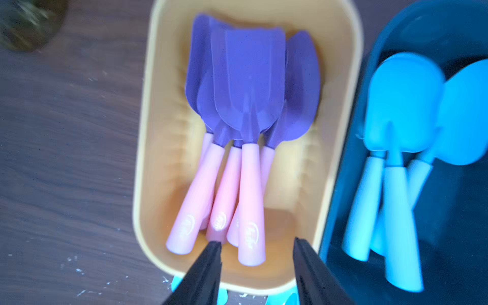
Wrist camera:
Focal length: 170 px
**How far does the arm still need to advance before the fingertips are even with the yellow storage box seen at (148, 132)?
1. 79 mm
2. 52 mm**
1.

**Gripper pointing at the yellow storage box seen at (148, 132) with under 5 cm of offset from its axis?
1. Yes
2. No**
2.

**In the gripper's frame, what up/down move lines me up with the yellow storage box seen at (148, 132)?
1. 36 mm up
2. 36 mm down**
1.

